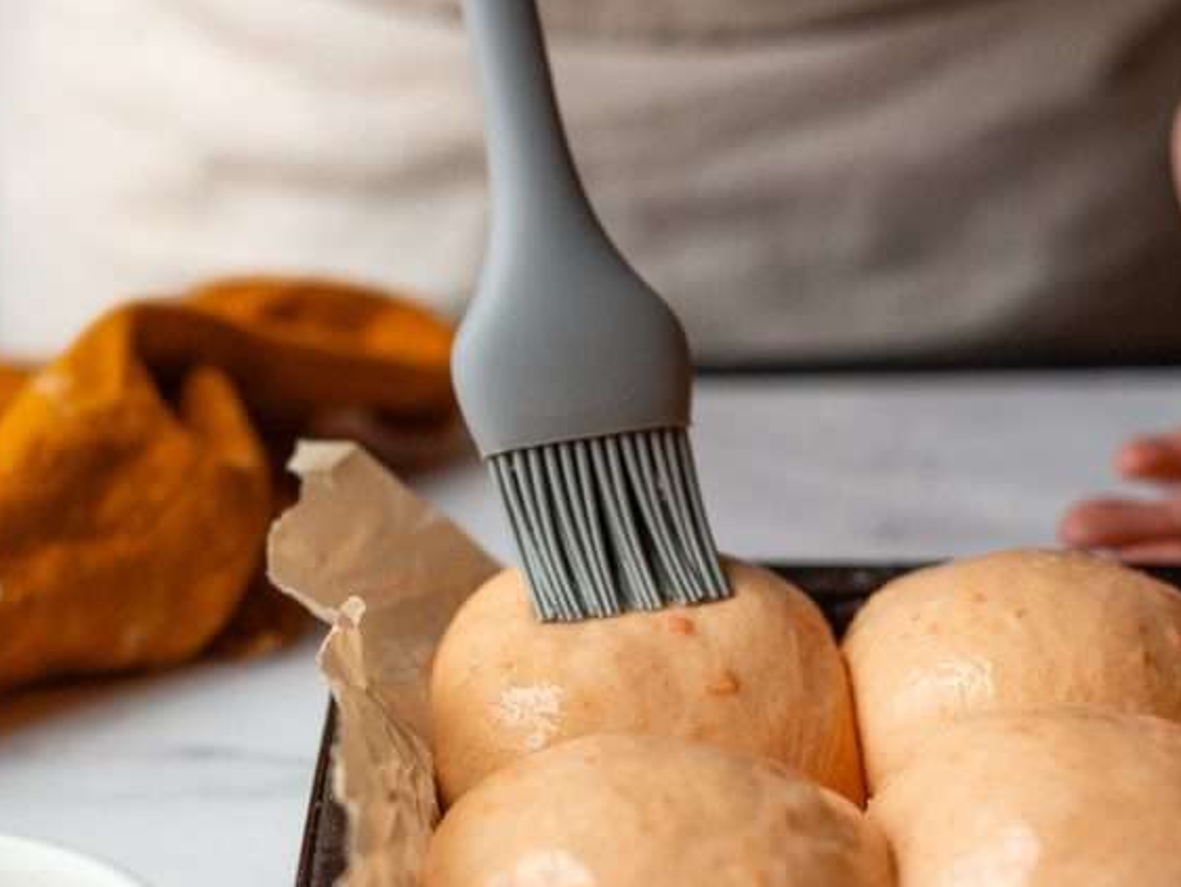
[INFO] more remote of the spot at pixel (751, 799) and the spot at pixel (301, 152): The spot at pixel (301, 152)
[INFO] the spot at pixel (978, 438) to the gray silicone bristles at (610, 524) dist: 24.5 centimeters
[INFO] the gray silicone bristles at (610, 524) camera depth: 64.4 centimeters
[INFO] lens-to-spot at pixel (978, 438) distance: 87.5 centimeters
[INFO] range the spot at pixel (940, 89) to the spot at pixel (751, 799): 40.5 centimeters
